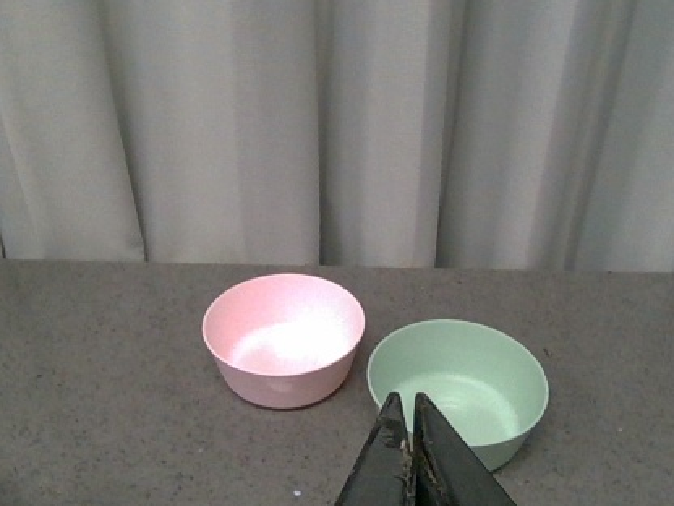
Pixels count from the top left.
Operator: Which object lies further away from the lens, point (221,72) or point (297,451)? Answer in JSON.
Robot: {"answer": "point (221,72)"}
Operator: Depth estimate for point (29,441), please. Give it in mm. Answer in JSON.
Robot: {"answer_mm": 437}
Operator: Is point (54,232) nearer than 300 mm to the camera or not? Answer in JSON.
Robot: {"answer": false}
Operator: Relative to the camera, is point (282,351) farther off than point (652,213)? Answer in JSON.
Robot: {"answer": false}
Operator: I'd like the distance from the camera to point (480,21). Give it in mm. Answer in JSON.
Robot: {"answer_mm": 541}
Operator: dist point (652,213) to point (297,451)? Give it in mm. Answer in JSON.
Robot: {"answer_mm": 410}
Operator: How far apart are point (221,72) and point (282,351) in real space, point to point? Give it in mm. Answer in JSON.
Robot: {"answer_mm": 229}
